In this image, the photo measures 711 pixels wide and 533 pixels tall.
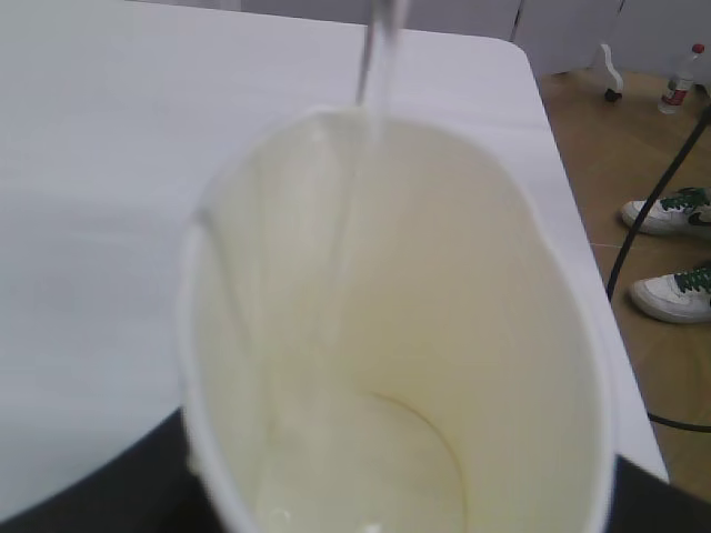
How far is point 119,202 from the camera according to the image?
288 mm

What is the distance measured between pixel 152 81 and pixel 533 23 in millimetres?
1543

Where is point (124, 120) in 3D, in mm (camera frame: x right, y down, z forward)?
(-143, -79, 340)

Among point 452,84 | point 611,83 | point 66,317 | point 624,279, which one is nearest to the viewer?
point 66,317

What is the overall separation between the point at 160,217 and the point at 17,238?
0.07 m

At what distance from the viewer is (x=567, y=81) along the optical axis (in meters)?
1.85

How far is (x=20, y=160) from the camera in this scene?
30.5cm

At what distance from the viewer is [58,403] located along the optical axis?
8.15 inches

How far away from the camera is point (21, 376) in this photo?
0.701 feet

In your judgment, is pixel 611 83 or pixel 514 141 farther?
pixel 611 83

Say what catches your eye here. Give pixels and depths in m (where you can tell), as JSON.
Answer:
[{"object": "small bottle", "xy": [679, 94], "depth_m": 1.753}, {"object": "black cable", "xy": [642, 213]}, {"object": "stream", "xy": [379, 54], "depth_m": 0.428}]

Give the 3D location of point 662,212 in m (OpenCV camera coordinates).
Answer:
(0.739, -0.086, 1.327)

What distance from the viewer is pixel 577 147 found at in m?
1.60

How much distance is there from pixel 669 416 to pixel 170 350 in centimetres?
102.3

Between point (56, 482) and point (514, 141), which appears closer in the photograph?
point (56, 482)

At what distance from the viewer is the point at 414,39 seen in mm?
452

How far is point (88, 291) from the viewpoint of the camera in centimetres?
24.5

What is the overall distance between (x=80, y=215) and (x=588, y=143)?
1592 millimetres
